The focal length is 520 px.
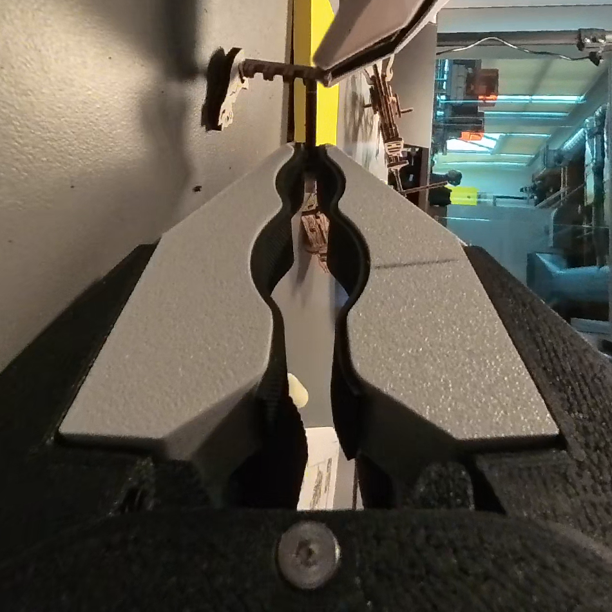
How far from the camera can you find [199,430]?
0.071m

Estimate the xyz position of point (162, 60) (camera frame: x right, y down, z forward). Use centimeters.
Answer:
(-3.2, -5.5, 10.6)

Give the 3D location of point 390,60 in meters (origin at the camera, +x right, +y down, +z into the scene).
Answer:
(0.061, -0.184, 0.354)

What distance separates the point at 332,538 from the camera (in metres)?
0.058

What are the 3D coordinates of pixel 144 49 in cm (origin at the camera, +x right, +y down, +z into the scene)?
(-3.4, -5.4, 9.9)

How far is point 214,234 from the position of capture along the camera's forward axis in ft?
0.321

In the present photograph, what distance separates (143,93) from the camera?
101mm

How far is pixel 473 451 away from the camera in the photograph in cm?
6.8

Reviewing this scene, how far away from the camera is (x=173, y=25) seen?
10.7 cm

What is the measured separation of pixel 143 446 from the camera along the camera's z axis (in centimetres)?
6.9

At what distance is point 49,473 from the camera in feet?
0.219

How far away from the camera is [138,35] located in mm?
96
